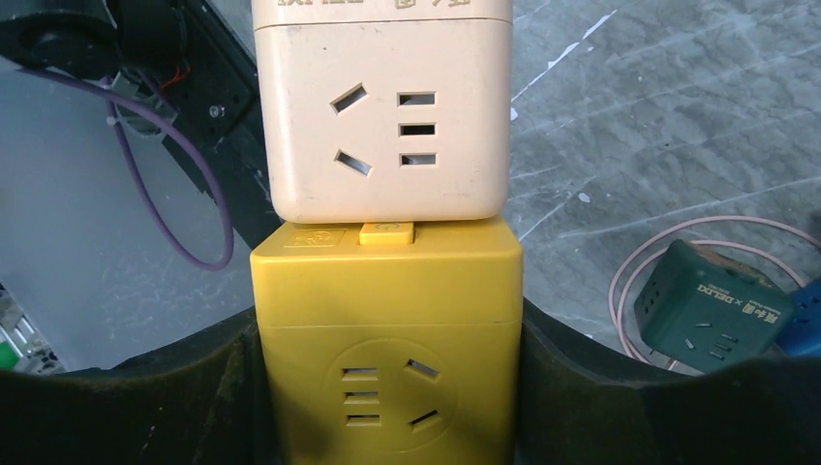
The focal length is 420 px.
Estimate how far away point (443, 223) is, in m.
0.101
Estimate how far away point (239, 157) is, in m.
0.376
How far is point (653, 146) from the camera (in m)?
0.270
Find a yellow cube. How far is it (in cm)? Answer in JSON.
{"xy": [388, 299], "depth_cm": 8.8}
